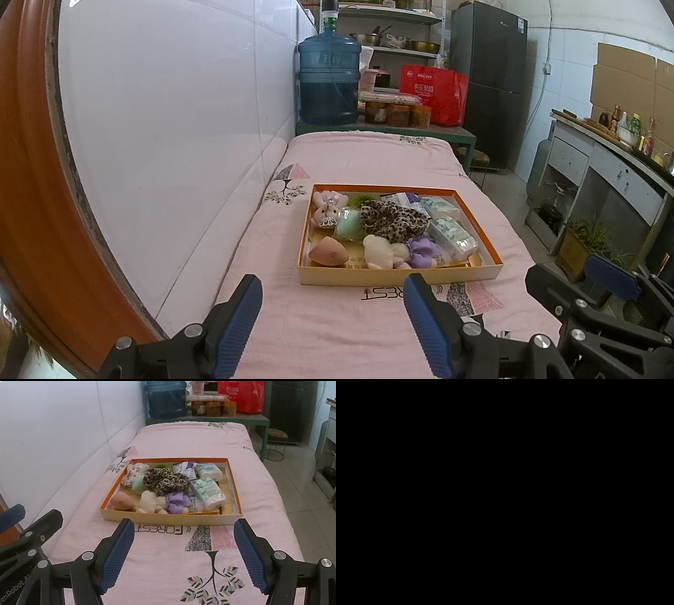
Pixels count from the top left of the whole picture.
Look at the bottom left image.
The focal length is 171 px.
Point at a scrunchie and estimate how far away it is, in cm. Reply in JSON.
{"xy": [165, 481], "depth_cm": 35.6}
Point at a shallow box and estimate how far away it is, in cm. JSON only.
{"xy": [172, 517], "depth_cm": 32.0}
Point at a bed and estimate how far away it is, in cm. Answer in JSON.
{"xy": [160, 576], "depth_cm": 24.3}
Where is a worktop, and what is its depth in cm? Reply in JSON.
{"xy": [254, 420], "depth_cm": 98.6}
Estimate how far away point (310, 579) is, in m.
0.054
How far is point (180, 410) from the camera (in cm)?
104.5
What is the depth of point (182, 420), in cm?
102.0
